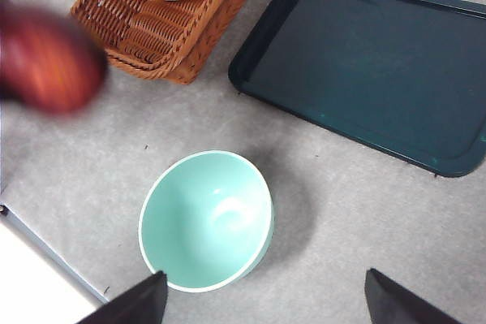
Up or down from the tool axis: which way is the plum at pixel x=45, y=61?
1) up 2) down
1

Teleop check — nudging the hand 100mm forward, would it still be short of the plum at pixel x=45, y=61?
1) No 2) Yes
1

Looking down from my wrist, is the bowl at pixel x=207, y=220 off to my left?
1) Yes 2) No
1

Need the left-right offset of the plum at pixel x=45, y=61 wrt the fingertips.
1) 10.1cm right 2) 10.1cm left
2

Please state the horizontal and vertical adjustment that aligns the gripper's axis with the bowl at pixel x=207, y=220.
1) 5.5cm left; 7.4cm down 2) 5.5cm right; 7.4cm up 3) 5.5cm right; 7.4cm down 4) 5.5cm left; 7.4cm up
1

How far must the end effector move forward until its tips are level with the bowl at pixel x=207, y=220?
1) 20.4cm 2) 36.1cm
1

